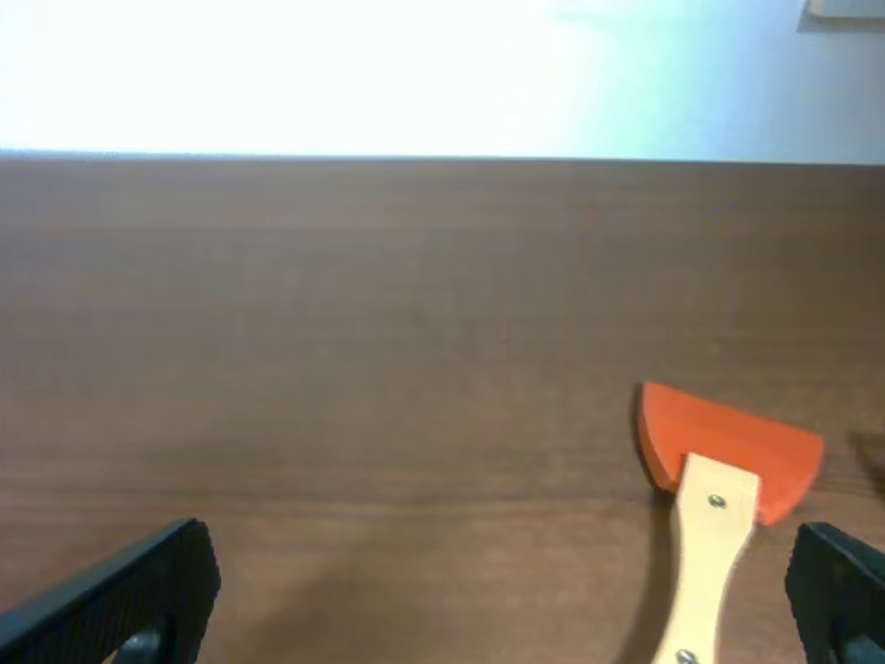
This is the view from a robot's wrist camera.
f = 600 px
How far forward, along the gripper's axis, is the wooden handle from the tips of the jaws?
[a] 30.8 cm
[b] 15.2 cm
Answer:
[b] 15.2 cm
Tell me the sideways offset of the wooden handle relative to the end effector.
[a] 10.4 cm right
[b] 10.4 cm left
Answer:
[a] 10.4 cm right
